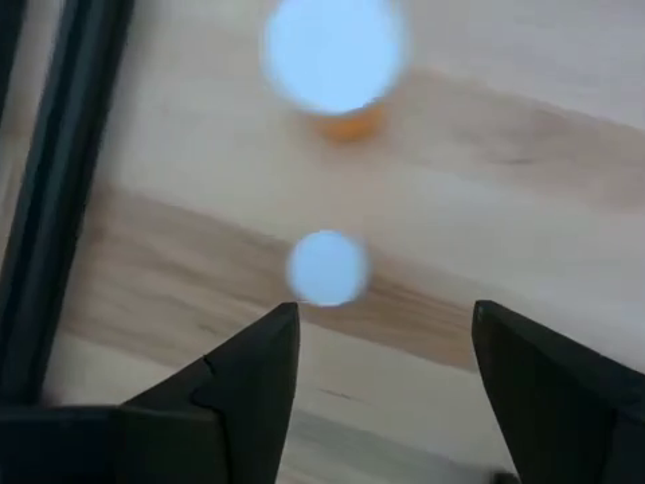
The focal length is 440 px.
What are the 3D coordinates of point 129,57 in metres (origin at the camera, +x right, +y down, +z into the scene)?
(-0.098, -0.095, 0.228)

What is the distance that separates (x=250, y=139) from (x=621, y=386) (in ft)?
0.635

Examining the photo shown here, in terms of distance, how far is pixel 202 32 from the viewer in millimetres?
222

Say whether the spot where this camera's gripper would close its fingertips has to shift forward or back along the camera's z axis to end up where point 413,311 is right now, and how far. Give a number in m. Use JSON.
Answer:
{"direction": "forward", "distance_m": 0.105}

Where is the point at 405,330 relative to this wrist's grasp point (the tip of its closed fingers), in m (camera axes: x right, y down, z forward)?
(0.025, 0.024, 0.106)

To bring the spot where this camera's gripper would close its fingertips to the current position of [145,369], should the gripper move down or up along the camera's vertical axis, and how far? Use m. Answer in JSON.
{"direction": "down", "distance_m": 0.047}

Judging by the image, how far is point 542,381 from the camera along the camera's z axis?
72 mm

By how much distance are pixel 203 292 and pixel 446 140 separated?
0.144 m

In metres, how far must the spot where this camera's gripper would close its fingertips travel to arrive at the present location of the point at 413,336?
0.113

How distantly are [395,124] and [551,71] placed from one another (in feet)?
0.254

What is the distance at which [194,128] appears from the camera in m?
0.225

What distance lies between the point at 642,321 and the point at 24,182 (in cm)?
30.3

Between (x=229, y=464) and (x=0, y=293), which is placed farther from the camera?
(x=0, y=293)

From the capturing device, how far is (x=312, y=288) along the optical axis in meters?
0.149

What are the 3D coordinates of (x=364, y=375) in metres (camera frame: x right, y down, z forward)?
(0.022, 0.068, 0.218)

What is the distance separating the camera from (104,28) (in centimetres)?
21.1

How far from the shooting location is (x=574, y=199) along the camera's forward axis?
20.1 centimetres

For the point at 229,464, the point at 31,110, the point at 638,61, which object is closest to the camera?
the point at 229,464

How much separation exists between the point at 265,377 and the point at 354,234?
0.144 metres

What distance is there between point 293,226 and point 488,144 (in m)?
0.103

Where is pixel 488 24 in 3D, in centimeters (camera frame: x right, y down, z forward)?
(7.9, -10.4, 20.4)

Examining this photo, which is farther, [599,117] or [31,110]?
[31,110]

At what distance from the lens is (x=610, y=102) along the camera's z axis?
197 mm

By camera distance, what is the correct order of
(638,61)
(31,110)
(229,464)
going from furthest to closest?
1. (31,110)
2. (638,61)
3. (229,464)

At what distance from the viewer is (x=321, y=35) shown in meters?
0.143

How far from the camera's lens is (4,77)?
0.749 feet
